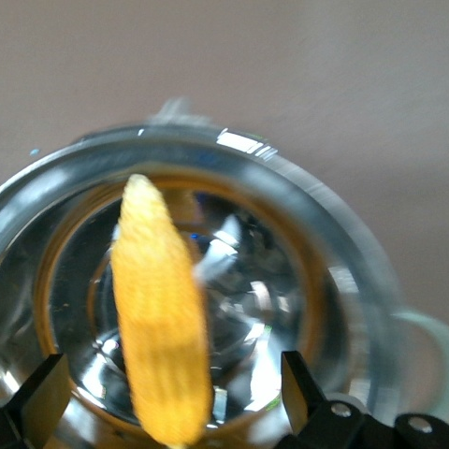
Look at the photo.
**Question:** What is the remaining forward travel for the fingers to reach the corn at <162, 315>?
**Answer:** 2.4 cm.

